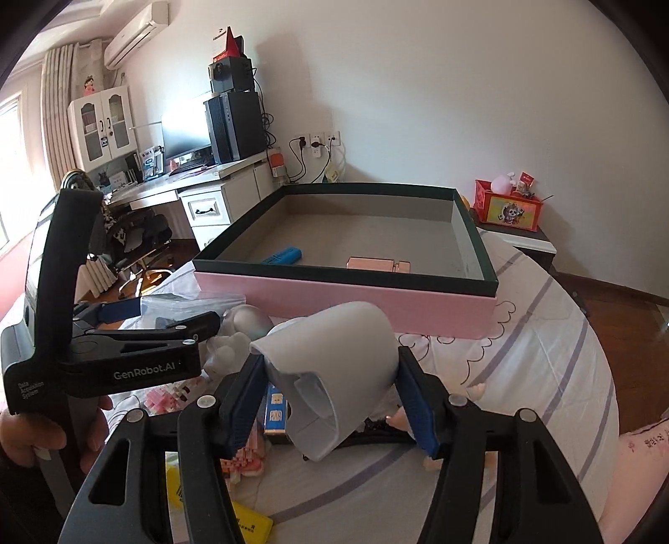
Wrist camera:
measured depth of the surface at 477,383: 15.8 cm.
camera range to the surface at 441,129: 101.5 cm.
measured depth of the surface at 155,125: 142.3 cm.
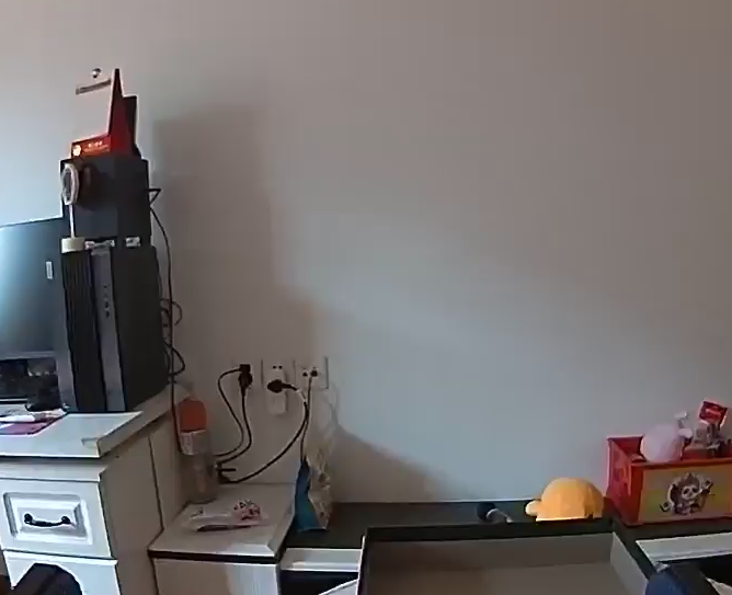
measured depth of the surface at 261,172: 169.9 cm.
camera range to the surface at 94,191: 143.7 cm.
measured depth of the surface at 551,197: 164.8 cm.
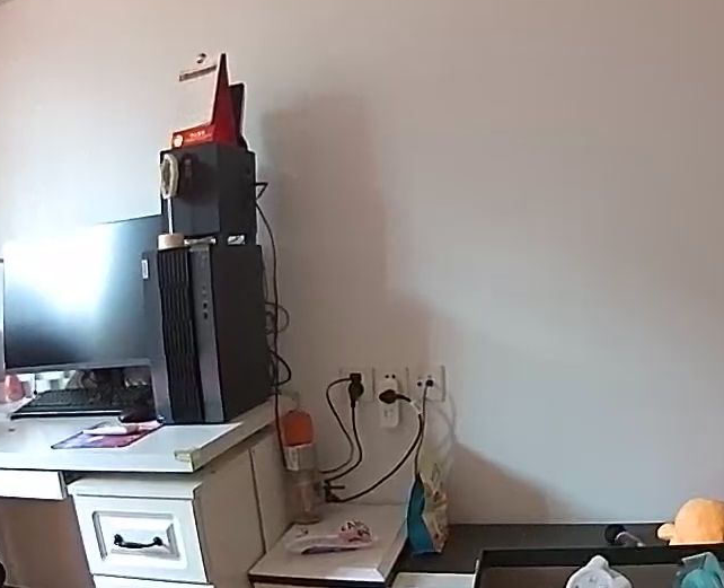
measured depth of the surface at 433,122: 161.7 cm.
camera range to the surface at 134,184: 182.6 cm.
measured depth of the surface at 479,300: 158.9 cm.
